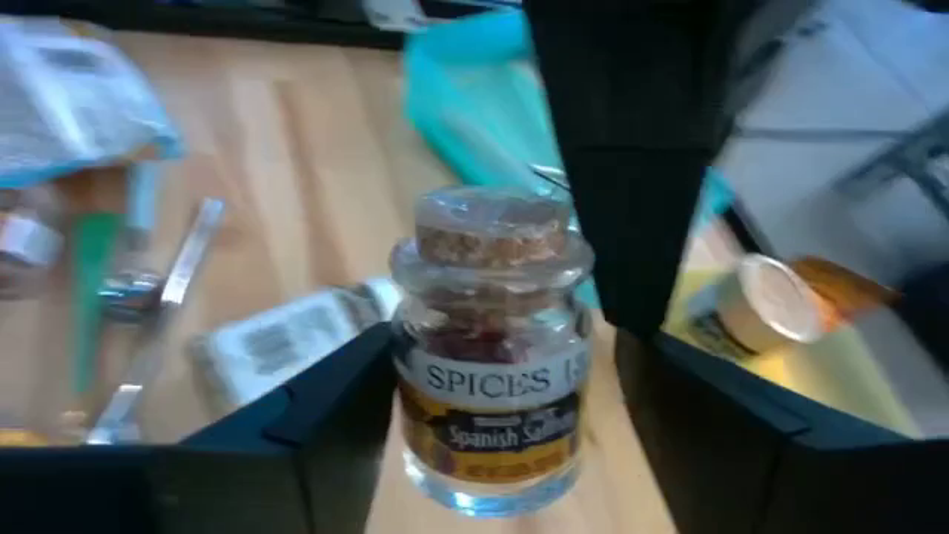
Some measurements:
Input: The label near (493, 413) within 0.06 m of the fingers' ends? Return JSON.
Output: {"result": true}
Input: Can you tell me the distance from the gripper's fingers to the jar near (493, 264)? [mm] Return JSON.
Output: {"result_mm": 31}
